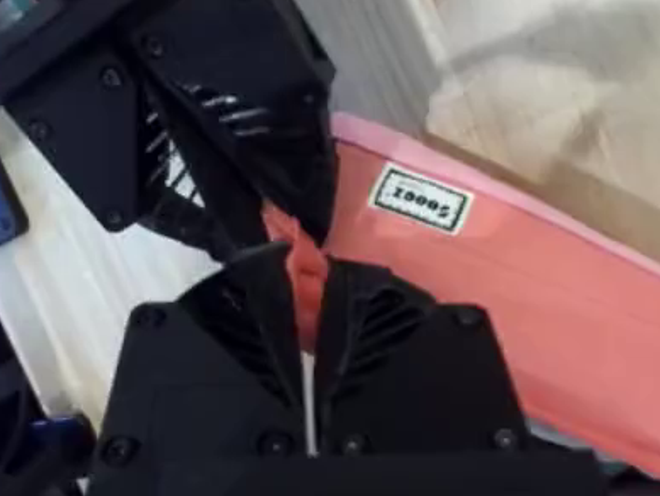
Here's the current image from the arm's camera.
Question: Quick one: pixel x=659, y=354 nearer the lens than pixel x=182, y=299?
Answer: no

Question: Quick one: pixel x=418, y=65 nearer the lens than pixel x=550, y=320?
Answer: no

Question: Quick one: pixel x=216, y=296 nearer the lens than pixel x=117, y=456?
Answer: no

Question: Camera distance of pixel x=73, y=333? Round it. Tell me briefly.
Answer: 41cm from the camera.

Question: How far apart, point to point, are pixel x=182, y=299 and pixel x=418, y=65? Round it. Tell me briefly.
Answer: Around 16cm.

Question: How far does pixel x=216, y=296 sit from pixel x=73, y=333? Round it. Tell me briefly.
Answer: Looks like 28cm.

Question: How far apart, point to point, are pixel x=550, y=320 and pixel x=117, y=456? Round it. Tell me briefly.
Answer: Somewhere around 16cm.

